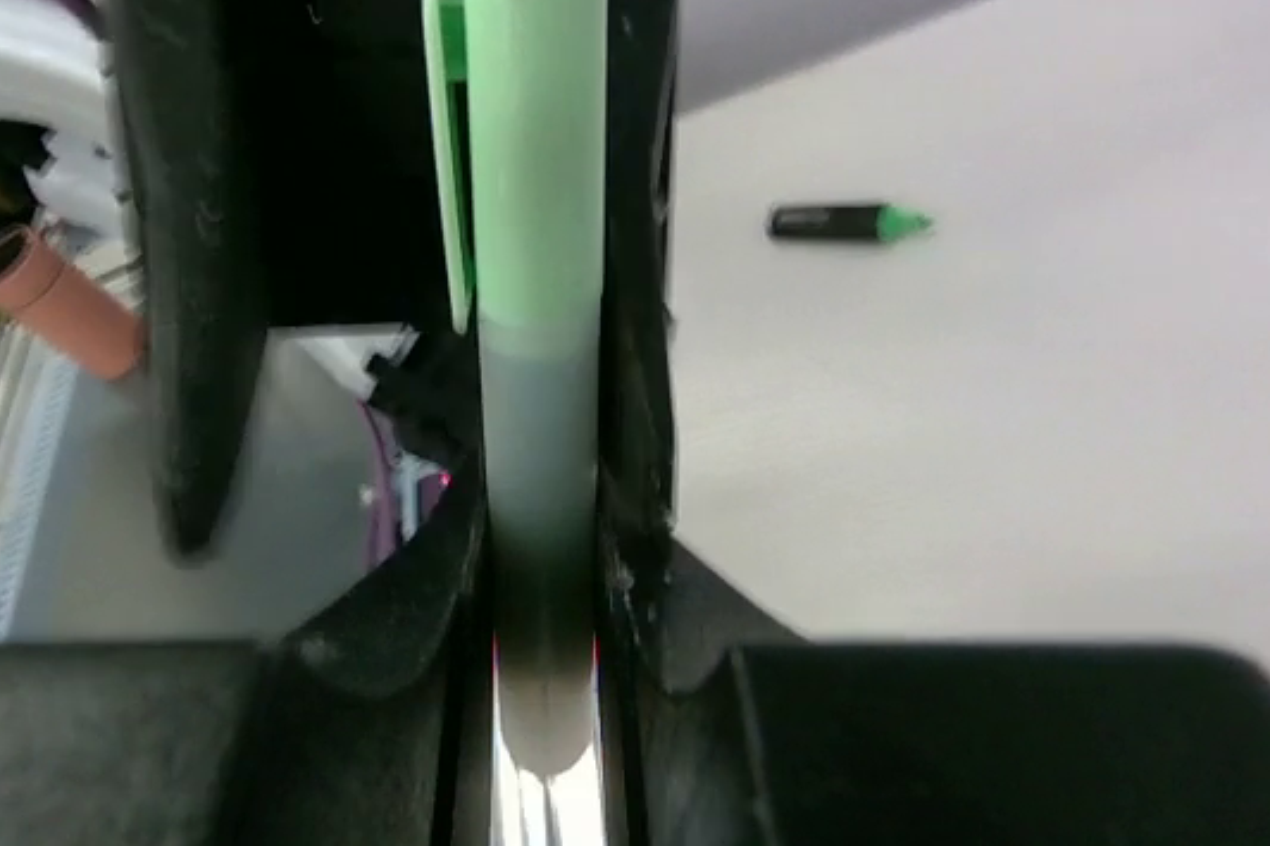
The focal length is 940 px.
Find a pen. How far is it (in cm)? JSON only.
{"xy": [882, 222], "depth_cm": 56.5}
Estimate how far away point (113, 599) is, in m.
0.659
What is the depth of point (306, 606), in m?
0.595
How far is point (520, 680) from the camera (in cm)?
12.2
